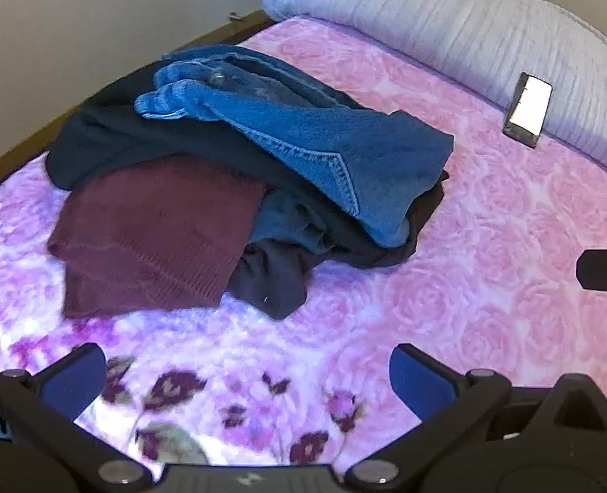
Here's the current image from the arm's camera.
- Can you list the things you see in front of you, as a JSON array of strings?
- ["blue denim garment", "maroon knit garment", "dark garments", "pink floral bedspread", "pale striped fabric bundle or pillow", "small black and white rectangular object", "wall"]
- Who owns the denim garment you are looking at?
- I can't tell who owns it from what I see.
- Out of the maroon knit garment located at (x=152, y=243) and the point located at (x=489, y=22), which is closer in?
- the maroon knit garment
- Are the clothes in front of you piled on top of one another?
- Yes, they are.
